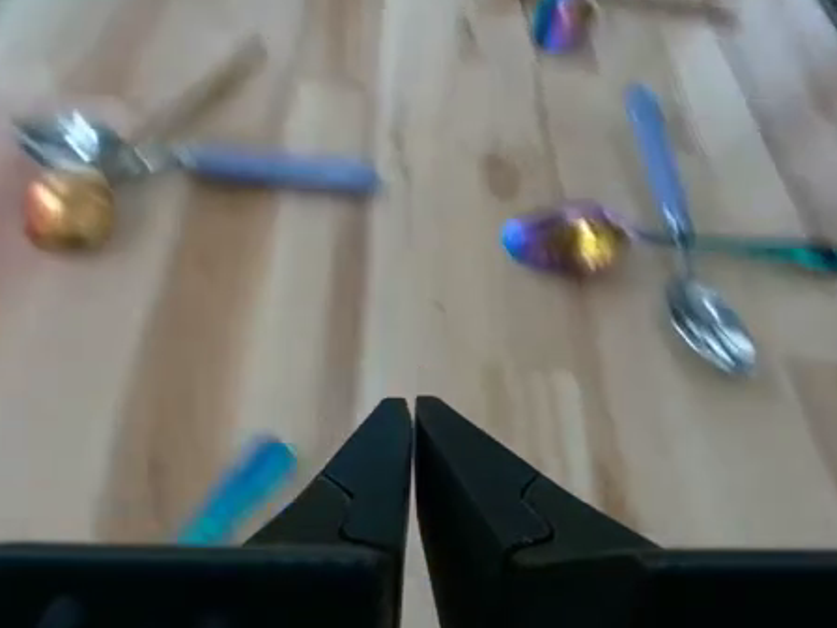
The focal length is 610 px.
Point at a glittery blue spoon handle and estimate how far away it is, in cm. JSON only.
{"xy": [271, 169], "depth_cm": 28.5}
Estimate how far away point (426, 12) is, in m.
0.380
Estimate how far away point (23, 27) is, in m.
0.337
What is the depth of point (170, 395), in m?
0.225
